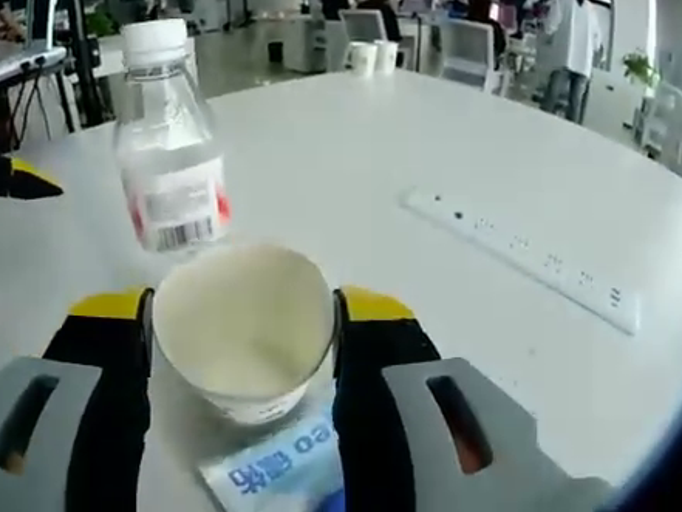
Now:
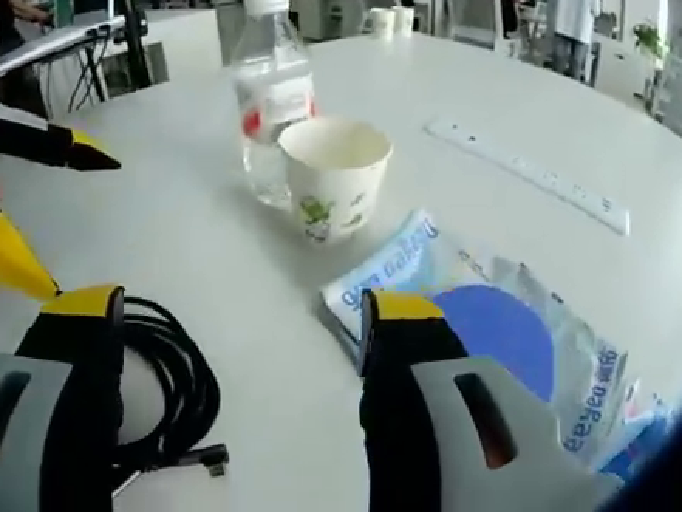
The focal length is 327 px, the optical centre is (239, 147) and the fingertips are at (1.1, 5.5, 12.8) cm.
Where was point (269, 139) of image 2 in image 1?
[156, 247]
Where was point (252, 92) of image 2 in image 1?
[132, 182]
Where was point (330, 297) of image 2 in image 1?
[211, 476]
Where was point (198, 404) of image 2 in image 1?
out of view
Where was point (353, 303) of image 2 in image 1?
[243, 484]
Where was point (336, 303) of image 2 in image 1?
[218, 481]
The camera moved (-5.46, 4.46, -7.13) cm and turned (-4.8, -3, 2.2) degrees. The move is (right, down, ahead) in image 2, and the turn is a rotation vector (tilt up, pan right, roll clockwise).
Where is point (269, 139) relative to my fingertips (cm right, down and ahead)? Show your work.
In image 1: (156, 247)
Lens distortion: small
Without the rotation = (156, 247) rotated by (4.8, 3, -2.2) degrees = (179, 219)
Disparity in x = 179 - 269 = -90 px
Pixels from centre = 179 - 239 = -60 px
Depth = (focal length × move right - pixels from centre × move ahead) / disparity = (327 × (-5.46) - (-60) × (-7.13)) / (-90) = (-1785.42 - 427.8) / (-90) = -2213.22 / (-90) = 24.6 cm
Right of the camera = (x - centre x) × depth / focal length = (269 - 239) × 24.6 / 327 = 2.3 cm
Down from the camera = (y - centre y) × depth / focal length = (139 - 147) × 24.6 / 327 = -0.6 cm
Offset = (right, down, depth) - fingertips = (2.3, -0.6, 24.6) - (1.1, 5.5, 12.8) = (1.2, -6.1, 11.8) cm
Between the fingers? no
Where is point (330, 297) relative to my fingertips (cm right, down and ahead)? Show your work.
In image 1: (211, 476)
Lens distortion: too large to triangulate
Depth ≈ 16.9 cm
Right of the camera ≈ 5.2 cm
Down from the camera ≈ 8.6 cm
Offset = (right, down, depth) - fingertips = (5.2, 8.6, 16.9) - (1.1, 5.5, 12.8) = (4.1, 3.1, 4.1) cm
Between the fingers? no
